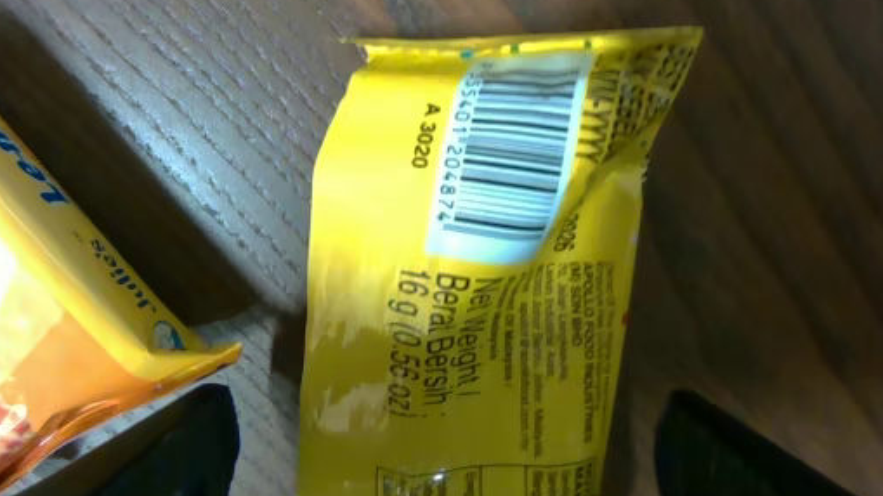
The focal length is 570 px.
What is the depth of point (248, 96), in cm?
10.0
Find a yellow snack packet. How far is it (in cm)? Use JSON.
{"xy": [483, 162], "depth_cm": 7.3}
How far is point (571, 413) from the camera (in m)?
0.081
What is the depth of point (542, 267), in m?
0.080
